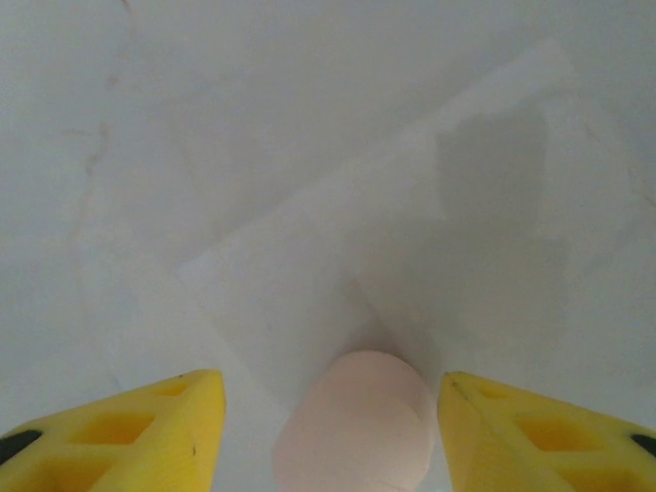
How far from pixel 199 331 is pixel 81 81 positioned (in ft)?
0.36

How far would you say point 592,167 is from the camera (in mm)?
105

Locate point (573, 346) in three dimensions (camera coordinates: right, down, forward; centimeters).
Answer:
(7.1, 2.9, 11.5)

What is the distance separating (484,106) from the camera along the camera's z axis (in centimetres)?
11.1

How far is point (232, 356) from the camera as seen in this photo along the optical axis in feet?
0.52

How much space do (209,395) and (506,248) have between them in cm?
8.9

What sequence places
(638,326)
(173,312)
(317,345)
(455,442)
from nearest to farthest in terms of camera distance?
(455,442), (638,326), (317,345), (173,312)

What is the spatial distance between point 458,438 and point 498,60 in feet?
0.31

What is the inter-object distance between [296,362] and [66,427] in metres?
0.09

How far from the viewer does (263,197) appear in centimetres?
14.0

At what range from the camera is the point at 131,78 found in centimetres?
14.8

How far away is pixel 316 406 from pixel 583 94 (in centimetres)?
11.2

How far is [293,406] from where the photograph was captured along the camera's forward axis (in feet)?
0.50

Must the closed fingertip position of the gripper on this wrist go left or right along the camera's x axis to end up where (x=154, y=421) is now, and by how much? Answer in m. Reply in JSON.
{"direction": "left", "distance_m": 0.030}

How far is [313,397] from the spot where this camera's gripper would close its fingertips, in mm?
30

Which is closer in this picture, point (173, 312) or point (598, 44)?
point (598, 44)

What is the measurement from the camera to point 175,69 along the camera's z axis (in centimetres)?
14.1

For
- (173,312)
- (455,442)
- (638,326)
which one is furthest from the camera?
(173,312)

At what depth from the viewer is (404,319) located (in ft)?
0.43

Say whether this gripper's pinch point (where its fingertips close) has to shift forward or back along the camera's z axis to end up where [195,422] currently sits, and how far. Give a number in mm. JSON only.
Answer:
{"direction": "back", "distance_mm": 18}

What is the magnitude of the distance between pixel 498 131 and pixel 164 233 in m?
0.12

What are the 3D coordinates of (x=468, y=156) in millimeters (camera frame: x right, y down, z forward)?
(41, -26, 115)

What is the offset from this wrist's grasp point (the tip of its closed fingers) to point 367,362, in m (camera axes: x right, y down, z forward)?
(0.011, 0.002, 0.030)

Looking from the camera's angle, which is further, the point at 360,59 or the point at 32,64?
the point at 32,64

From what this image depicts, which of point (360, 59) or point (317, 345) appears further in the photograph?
point (317, 345)

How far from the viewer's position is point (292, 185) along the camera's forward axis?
0.14m

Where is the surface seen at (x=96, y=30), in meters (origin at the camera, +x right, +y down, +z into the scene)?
(-0.086, -0.081, 0.149)
